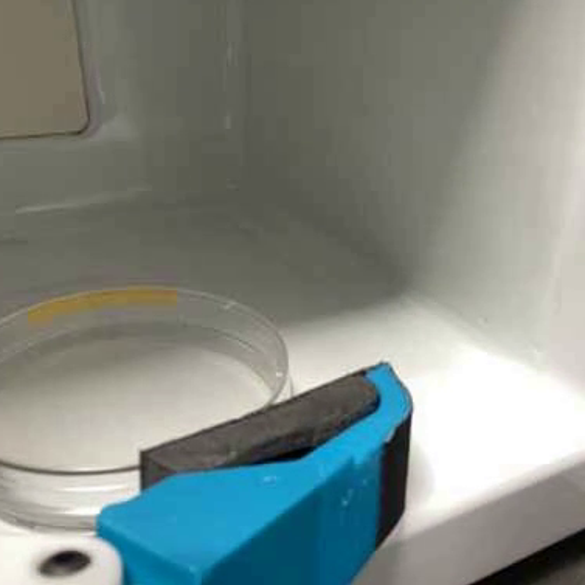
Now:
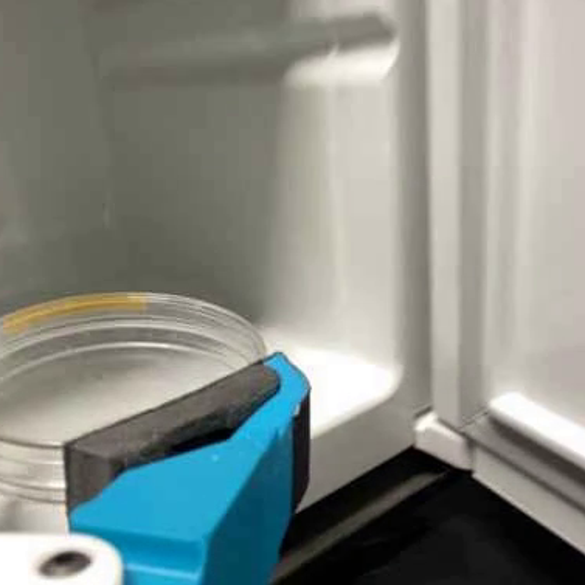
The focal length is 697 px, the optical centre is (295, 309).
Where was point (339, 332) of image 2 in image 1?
[531, 337]
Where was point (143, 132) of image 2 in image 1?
[290, 19]
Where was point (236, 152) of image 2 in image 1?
[420, 59]
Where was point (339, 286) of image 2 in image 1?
[548, 274]
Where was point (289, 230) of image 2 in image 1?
[481, 180]
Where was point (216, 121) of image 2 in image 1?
[397, 12]
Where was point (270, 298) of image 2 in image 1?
[434, 263]
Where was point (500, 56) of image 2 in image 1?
out of view
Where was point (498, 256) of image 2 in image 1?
out of view
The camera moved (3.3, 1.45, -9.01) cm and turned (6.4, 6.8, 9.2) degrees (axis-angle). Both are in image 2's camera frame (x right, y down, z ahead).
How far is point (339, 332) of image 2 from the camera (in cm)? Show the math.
In image 1: (531, 337)
Lens distortion: small
Corrected for the turn = (531, 337) rotated by (-6.4, -6.8, -9.2) degrees = (451, 382)
Disparity in x = 451 - 339 = 112 px
Pixels from centre = 451 - 295 = 156 px
Depth = (focal length * move right - pixels from centre * move ahead) / disparity = (697 * 3.3 - 156 * (-9.01)) / 112 = (2300.1 - (-1405.56)) / 112 = 3705.66 / 112 = 33.1 cm
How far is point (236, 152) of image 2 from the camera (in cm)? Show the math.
In image 1: (420, 59)
Lens distortion: small
Corrected for the turn = (420, 59) rotated by (-6.4, -6.8, -9.2) degrees = (300, 136)
Disparity in x = 300 - 236 = 64 px
Pixels from centre = 300 - 295 = 5 px
Depth = (focal length * move right - pixels from centre * move ahead) / disparity = (697 * 3.3 - 5 * (-9.01)) / 64 = (2300.1 - (-45.05)) / 64 = 2345.15 / 64 = 36.6 cm
